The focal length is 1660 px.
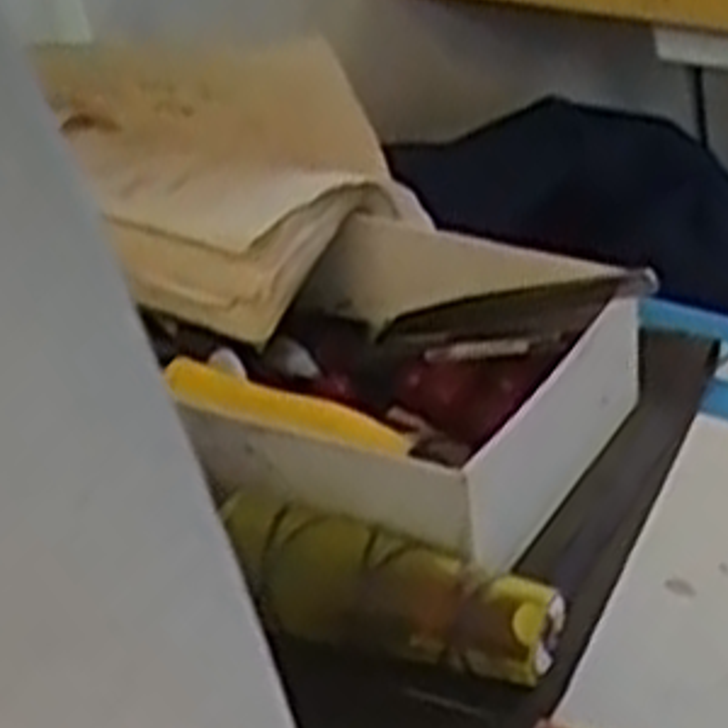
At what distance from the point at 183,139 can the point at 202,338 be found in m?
0.101

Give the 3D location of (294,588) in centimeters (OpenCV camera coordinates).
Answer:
(-2.2, 7.2, 52.9)

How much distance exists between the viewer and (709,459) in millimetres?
592

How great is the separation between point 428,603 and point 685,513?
11.6cm

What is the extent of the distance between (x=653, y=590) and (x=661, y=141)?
62.8 cm

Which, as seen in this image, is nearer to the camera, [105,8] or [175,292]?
[175,292]

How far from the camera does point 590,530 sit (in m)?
0.576

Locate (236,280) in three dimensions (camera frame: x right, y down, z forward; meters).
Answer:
(-0.045, -0.029, 0.597)

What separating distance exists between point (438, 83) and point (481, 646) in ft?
2.718

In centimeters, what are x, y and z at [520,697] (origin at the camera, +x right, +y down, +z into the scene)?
(4.7, 10.1, 49.7)

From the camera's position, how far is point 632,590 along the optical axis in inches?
21.38

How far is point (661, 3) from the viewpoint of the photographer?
1014 mm

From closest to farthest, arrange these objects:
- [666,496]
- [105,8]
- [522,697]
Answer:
[522,697] < [666,496] < [105,8]

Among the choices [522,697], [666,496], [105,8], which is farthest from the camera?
[105,8]

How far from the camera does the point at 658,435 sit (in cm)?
61.1

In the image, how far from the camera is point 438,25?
1.243 meters

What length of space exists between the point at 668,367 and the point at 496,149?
1.676 ft

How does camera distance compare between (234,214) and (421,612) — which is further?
(234,214)

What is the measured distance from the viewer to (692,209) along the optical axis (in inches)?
45.52

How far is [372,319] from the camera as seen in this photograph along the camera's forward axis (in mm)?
665

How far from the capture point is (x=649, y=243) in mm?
1177

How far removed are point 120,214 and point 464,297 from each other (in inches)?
5.06

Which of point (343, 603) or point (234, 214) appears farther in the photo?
point (234, 214)
